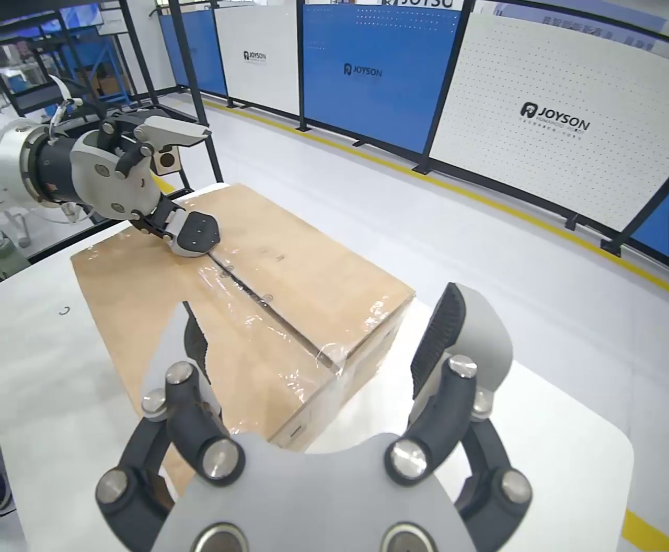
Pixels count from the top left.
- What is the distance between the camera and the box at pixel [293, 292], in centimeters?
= 23.8
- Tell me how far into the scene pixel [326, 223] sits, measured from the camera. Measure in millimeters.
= 1629
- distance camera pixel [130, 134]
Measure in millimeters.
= 202
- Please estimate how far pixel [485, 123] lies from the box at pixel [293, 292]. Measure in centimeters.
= 223.9
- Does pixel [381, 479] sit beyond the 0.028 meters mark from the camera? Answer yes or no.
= Yes.
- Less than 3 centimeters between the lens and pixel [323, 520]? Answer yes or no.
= No.
